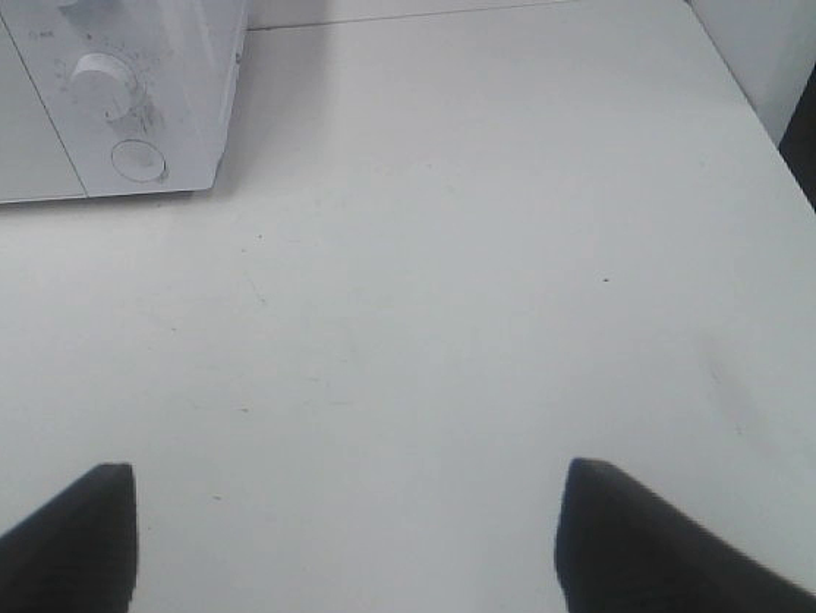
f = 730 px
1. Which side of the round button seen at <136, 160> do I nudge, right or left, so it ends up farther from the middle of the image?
right
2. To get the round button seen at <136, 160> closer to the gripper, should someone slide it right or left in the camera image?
right
